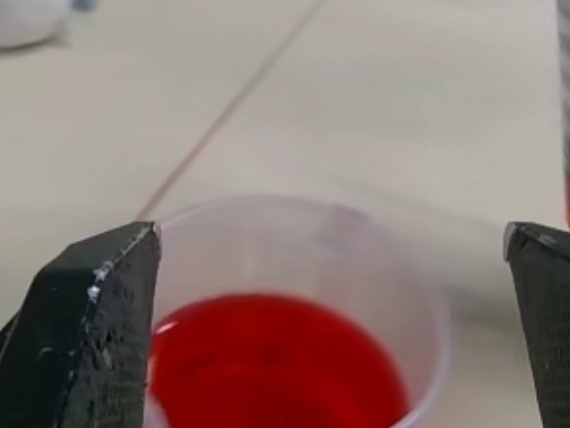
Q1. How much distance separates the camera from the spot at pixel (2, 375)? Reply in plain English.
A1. From the lens, the spot at pixel (2, 375) is about 6.5 centimetres away.

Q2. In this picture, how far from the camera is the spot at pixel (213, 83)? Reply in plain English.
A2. The spot at pixel (213, 83) sits 47.7 centimetres from the camera.

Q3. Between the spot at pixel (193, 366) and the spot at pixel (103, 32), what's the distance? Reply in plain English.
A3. The distance from the spot at pixel (193, 366) to the spot at pixel (103, 32) is 32.3 centimetres.

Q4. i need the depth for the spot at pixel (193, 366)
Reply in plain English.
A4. The distance from the camera to the spot at pixel (193, 366) is 24.7 centimetres.

